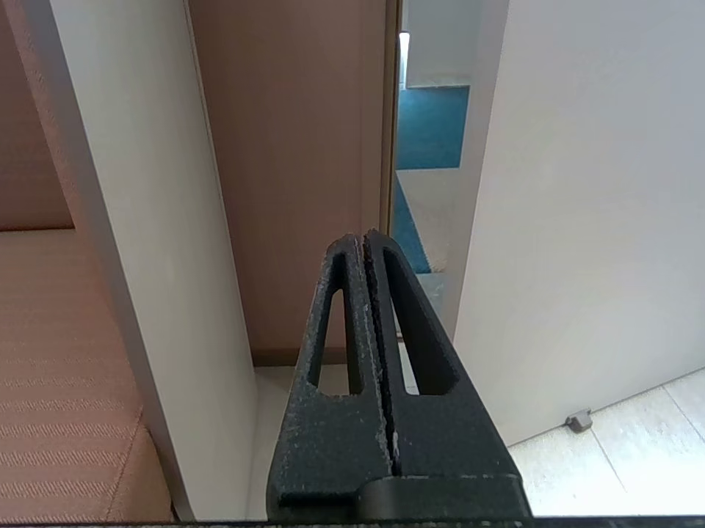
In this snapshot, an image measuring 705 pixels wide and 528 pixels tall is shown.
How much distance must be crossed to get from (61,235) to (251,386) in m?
0.45

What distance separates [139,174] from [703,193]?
2.456 feet

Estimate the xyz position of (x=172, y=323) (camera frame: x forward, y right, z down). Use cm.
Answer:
(48.3, -18.8, 6.2)

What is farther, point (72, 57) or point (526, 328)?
point (526, 328)

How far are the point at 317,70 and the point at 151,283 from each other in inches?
19.64

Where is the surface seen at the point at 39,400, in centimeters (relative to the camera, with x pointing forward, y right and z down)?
(45.8, -31.9, 13.9)

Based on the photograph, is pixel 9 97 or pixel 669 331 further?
pixel 669 331

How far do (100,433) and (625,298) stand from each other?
2.493 ft

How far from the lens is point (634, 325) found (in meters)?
0.84

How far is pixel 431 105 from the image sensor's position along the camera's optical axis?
8.547 feet

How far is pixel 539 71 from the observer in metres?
0.51

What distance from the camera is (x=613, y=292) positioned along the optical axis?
757 millimetres

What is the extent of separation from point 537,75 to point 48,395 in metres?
0.60

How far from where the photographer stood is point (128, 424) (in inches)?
17.24

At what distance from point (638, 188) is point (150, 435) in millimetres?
664

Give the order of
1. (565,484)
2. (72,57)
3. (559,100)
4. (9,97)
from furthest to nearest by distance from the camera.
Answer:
(565,484) → (9,97) → (559,100) → (72,57)

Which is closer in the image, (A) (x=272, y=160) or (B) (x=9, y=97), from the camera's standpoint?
(B) (x=9, y=97)

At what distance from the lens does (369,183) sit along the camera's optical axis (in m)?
0.87

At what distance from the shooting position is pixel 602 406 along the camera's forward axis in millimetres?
956

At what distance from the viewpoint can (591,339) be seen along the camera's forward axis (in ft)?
2.65

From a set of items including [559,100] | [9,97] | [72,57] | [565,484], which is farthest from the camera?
[565,484]

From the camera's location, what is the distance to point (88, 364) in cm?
49.8

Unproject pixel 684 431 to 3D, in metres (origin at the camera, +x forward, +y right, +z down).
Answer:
(0.921, 0.618, 0.313)
